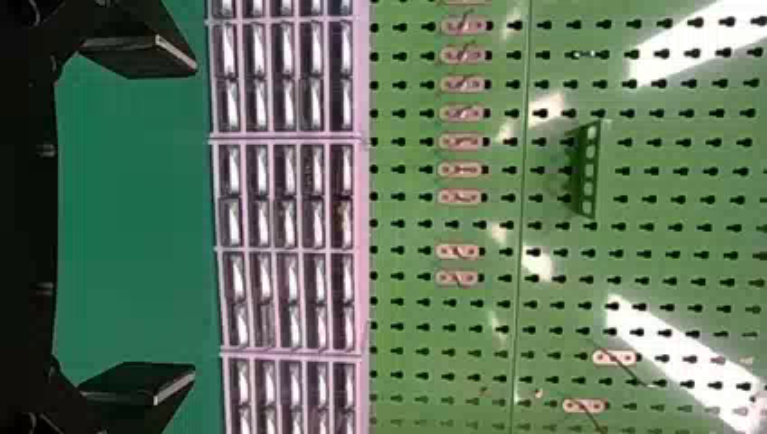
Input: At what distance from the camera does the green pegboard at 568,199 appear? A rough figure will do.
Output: 719 mm
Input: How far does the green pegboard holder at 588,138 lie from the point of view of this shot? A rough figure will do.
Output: 651 mm
